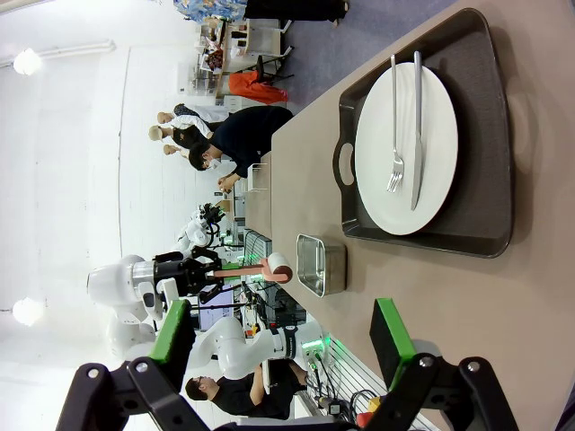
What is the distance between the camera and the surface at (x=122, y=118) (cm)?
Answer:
About 386.0 centimeters.
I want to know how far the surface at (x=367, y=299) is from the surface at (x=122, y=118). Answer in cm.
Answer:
approx 433.1 centimeters
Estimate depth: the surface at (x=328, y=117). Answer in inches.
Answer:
That's 30.2 inches.
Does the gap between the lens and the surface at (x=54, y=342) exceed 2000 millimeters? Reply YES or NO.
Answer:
YES
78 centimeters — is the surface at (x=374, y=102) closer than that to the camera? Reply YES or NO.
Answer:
YES
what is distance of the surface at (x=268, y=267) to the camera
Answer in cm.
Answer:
Maybe 70.6 centimeters.
